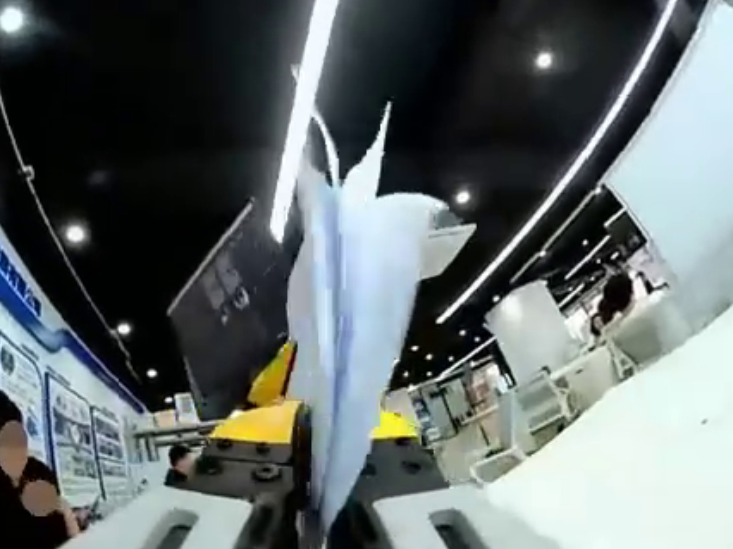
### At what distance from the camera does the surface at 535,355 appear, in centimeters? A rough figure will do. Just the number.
526

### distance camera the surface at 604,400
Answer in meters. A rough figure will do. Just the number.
0.87

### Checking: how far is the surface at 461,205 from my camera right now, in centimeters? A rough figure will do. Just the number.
377

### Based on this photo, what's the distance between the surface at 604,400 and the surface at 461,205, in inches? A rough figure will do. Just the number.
123

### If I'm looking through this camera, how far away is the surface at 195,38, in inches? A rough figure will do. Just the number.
62

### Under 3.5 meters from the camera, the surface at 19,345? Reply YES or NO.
YES

